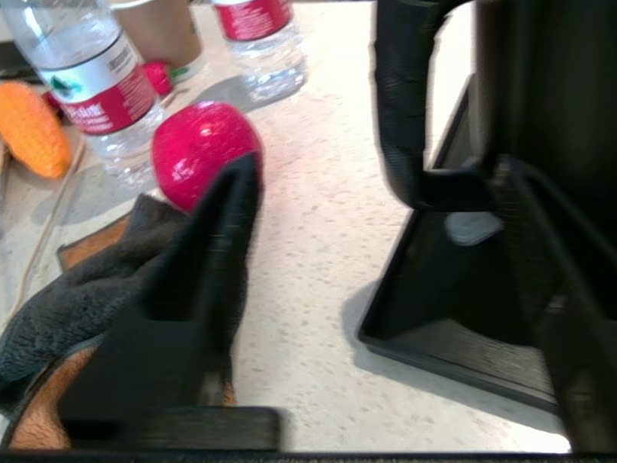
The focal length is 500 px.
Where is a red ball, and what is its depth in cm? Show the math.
Pixel: (202, 143)
Edge pixels: (158, 183), (241, 113)
Span in pixels = √((241 − 158)² + (183 − 113)²) = 109 px
Physical span ≈ 7.4 cm
Distance = focal length × physical span / span in pixels = 500 × 7.4 / 109 = 33.9 cm
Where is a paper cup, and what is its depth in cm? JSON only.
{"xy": [155, 13], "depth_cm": 45.7}
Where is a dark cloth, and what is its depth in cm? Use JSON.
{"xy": [78, 294], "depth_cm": 27.9}
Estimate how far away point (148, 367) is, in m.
0.071
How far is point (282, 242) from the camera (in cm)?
33.9
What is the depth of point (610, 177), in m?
0.224
